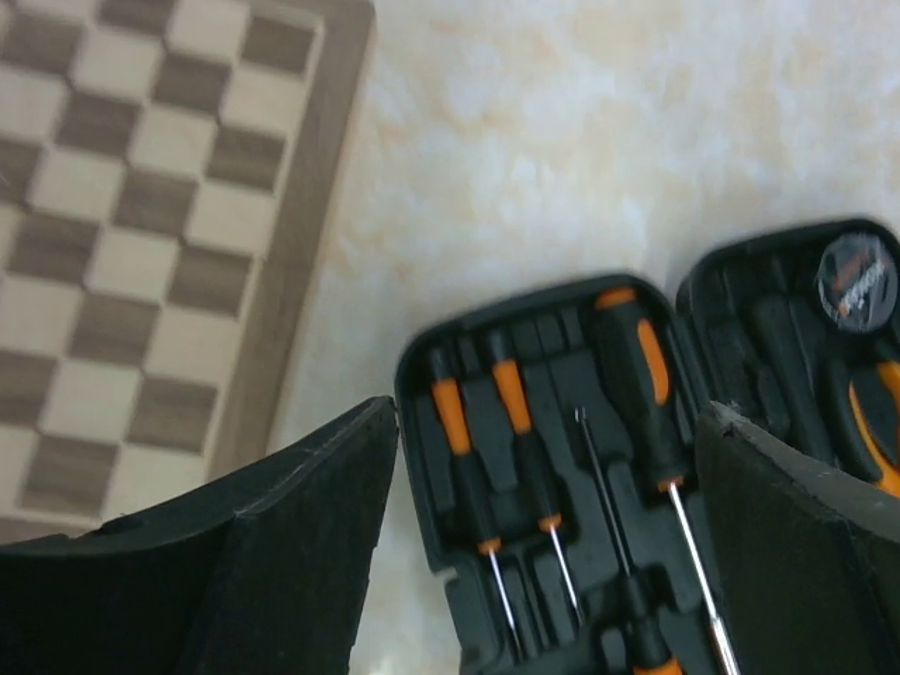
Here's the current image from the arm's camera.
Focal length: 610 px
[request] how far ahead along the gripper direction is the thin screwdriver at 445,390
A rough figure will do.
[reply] 8 centimeters
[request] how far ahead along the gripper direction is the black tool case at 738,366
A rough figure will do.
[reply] 11 centimeters
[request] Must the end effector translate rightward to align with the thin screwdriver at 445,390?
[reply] no
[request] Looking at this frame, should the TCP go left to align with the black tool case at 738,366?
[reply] no
